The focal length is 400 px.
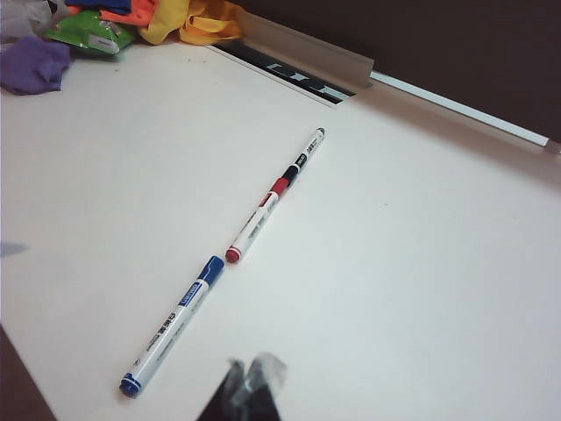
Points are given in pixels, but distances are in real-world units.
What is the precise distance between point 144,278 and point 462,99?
575 mm

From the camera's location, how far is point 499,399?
0.326 m

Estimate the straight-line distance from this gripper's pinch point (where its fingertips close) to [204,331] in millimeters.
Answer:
279

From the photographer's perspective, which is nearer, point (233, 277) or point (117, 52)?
point (233, 277)

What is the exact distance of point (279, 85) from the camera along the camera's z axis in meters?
0.748

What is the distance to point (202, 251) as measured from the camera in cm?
42.8

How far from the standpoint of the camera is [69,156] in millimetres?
542

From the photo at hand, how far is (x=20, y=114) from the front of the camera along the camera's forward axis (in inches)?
24.27

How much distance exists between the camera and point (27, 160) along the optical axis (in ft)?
1.740

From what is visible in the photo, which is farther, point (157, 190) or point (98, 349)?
point (157, 190)

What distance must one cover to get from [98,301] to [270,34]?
68.3cm

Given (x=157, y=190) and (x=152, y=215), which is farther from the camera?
(x=157, y=190)

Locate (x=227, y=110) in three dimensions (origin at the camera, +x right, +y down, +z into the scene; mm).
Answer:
(-97, -164, 664)

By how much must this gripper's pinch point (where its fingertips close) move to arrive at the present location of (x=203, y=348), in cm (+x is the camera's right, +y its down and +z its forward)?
(-6.2, 8.3, 24.9)

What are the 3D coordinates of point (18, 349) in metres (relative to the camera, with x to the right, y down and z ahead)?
(-0.223, 0.117, 0.333)

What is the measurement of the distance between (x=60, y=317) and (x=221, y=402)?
13.42 inches

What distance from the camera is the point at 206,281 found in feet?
1.264

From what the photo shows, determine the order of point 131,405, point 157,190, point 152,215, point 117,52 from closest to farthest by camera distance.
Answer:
1. point 131,405
2. point 152,215
3. point 157,190
4. point 117,52

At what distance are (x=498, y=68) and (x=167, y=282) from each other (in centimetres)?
56.6

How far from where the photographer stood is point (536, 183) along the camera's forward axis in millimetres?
558

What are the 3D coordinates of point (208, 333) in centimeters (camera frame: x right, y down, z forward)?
(-6.9, 11.1, 35.6)

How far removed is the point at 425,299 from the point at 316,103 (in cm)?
41.8

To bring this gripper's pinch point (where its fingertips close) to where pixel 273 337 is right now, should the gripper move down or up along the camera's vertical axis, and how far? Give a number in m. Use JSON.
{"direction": "down", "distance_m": 0.077}

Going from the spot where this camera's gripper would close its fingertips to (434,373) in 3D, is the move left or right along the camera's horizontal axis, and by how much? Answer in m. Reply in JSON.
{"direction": "right", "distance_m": 0.135}

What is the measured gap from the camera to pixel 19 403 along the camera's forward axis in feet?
0.988

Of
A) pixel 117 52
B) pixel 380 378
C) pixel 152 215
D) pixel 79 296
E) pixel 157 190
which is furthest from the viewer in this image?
pixel 117 52

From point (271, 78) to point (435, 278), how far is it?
20.17 inches
